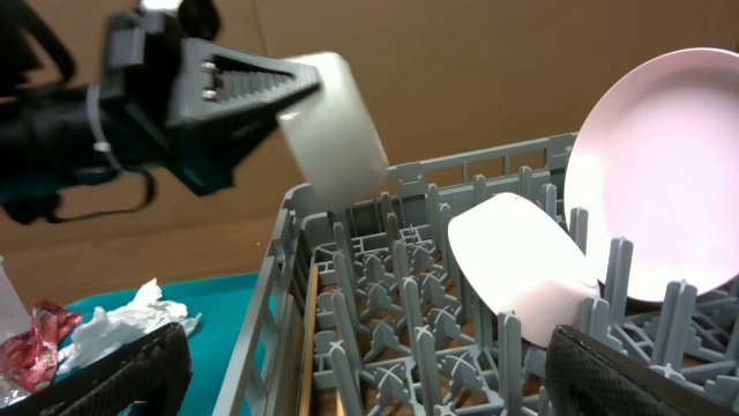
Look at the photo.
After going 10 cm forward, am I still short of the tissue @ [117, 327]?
Yes.
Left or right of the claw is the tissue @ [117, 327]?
My answer: left.
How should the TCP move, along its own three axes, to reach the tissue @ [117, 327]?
Move 25.6 cm left, 19.9 cm down and 22.0 cm forward.
